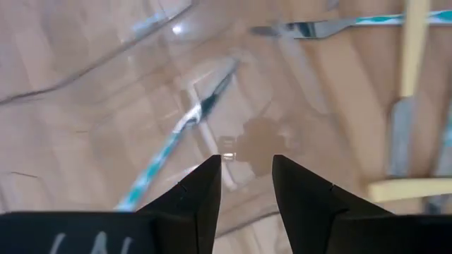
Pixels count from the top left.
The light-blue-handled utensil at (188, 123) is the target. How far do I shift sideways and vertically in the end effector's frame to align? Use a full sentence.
It's 5.5 centimetres left and 2.7 centimetres down in the gripper's frame.
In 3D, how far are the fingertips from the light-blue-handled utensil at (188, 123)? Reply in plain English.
Distance from the fingertips to the light-blue-handled utensil at (188, 123): 16.0 centimetres.
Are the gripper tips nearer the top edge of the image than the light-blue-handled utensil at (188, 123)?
No.
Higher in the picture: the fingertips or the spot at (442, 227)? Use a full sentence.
In the picture, the fingertips appear higher than the spot at (442, 227).
